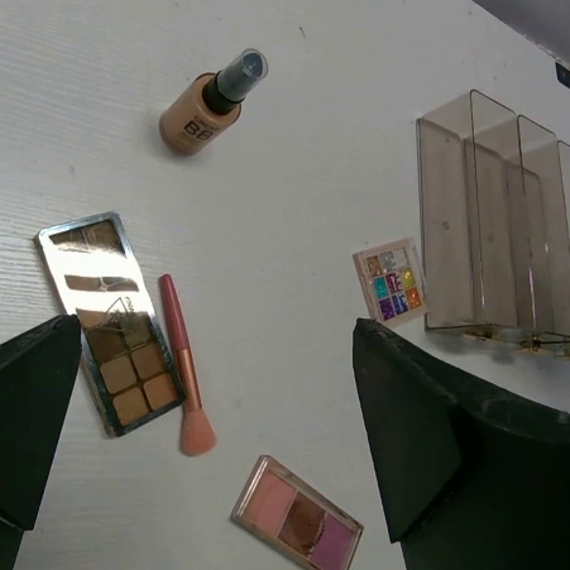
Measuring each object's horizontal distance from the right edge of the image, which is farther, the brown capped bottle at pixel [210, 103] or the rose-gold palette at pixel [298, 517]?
the brown capped bottle

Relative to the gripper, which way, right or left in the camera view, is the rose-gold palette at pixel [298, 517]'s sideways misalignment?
right

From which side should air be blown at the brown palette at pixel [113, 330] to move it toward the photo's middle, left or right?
left

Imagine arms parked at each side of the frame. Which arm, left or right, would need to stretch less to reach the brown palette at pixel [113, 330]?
left

